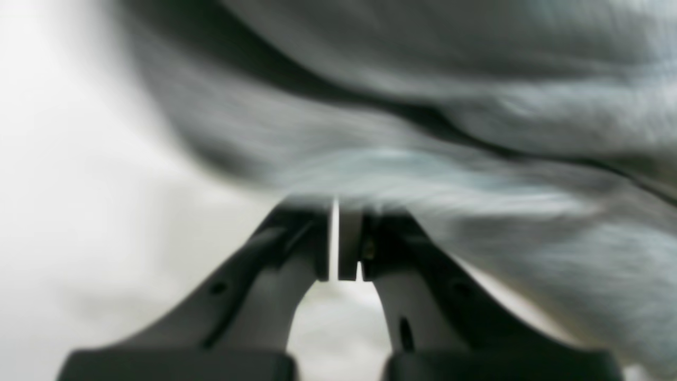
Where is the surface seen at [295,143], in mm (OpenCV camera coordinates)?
(-21, -22, 128)

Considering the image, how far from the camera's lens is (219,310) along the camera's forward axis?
2.19 inches

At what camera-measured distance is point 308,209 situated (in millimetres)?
91

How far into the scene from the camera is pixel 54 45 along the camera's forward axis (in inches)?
7.56

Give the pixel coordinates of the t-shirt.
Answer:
(423, 106)

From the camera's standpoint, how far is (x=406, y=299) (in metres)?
0.075

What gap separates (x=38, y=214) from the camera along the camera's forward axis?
0.593 ft

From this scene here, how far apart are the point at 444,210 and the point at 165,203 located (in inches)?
5.85

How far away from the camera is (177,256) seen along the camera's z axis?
0.514 ft

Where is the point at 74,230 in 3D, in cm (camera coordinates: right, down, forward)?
(-16.5, 2.2, 17.3)

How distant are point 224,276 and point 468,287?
5.4 cm

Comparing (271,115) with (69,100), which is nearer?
(271,115)

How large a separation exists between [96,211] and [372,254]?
17.6cm

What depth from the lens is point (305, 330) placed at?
139 mm

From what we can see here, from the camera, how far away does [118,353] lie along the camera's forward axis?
4.1cm

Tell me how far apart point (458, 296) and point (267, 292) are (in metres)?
0.043

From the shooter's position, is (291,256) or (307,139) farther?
(307,139)

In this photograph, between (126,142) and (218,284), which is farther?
(126,142)
